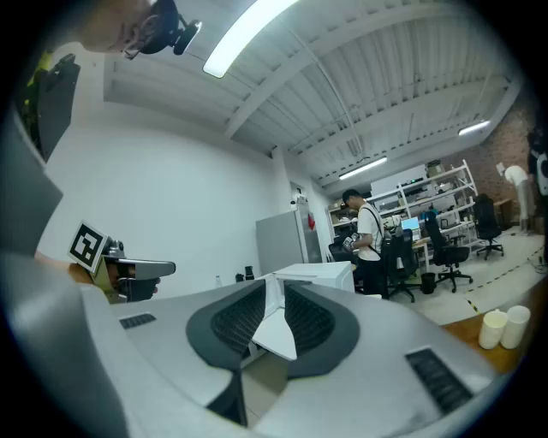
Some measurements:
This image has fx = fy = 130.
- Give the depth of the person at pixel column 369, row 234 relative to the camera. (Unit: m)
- 1.1 m
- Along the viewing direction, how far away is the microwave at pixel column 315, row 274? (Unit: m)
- 0.6 m
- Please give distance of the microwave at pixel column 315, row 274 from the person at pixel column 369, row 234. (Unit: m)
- 0.9 m
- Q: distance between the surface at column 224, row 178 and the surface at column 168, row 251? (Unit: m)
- 1.0 m
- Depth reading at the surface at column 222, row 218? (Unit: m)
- 1.3 m
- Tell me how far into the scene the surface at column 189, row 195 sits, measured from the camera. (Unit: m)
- 1.1 m
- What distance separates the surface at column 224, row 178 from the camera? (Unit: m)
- 1.4 m
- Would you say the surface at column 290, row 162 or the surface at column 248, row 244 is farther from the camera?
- the surface at column 290, row 162
